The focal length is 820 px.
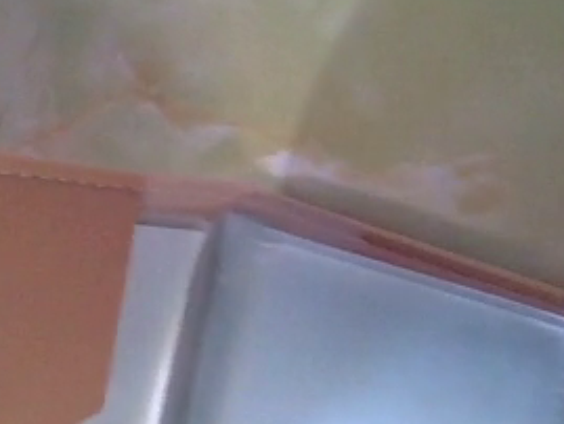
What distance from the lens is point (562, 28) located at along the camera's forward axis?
120 millimetres

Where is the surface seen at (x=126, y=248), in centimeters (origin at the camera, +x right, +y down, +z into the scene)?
(-2.6, 0.6, 13.7)

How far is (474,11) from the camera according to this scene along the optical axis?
126 mm

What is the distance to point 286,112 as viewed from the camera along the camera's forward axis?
143 millimetres

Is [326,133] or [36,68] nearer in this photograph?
[326,133]

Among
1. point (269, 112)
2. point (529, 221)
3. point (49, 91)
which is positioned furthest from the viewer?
point (49, 91)

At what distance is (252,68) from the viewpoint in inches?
5.72

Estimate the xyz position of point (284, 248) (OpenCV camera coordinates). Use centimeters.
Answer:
(0.0, 0.6, 14.5)

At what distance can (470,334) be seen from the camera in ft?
0.42

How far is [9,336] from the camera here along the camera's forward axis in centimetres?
13.1

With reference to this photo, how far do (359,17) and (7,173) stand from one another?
0.202ft

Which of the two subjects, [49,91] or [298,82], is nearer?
[298,82]

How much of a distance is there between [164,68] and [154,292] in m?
0.04

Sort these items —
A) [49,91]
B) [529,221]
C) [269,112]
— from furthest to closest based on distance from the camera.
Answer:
[49,91]
[269,112]
[529,221]

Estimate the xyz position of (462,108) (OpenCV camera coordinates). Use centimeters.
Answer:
(2.7, -1.6, 12.7)

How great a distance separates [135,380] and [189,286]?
20 mm

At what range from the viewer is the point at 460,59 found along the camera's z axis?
0.13 m

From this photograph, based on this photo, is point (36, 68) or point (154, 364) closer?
point (154, 364)

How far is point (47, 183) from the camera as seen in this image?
12.6 cm

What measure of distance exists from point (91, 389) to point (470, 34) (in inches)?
3.40

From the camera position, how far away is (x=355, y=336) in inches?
5.44

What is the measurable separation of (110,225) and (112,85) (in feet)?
0.13

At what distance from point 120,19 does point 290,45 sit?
3.9 cm
